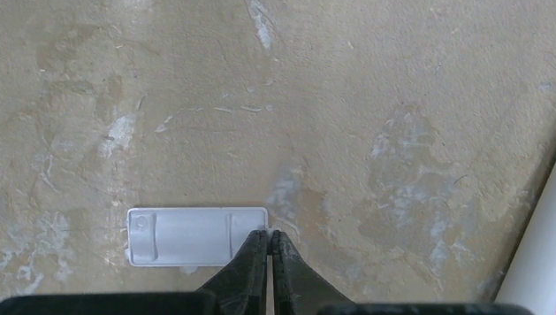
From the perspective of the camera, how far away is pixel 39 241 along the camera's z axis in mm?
153

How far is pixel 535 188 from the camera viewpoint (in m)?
0.16

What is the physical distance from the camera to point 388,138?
0.15 meters

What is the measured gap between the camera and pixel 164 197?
153 millimetres

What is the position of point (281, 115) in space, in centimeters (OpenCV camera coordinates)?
(0.1, -1.6, 15.2)

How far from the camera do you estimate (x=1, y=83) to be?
14.7 centimetres

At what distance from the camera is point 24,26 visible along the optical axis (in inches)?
5.71

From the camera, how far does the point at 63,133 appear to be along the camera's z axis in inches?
5.87

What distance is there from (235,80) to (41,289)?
11.7cm

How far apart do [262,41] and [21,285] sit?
0.14 m

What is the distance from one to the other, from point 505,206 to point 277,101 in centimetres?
10.5

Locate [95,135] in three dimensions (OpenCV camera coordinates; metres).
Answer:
(-0.071, -0.008, 0.150)

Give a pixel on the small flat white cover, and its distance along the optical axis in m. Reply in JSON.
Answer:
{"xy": [186, 236], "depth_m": 0.155}

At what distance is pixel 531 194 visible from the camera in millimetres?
160

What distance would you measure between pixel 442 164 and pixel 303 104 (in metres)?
0.06
